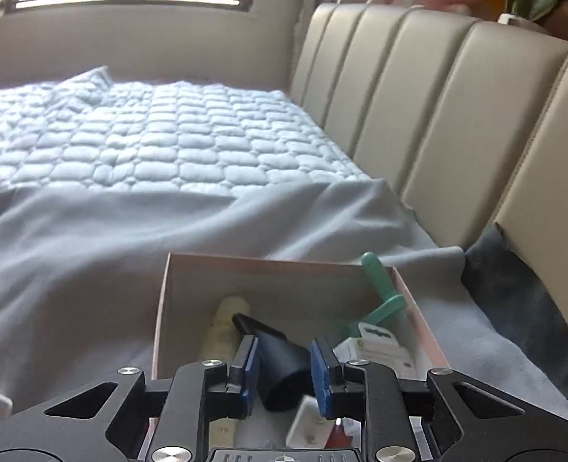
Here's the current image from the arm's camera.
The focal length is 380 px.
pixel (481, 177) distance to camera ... 17.2 inches
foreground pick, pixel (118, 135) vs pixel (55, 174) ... pixel (55, 174)
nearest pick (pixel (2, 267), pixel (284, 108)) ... pixel (2, 267)
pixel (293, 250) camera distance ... 16.4 inches
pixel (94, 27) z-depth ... 63.4 inches
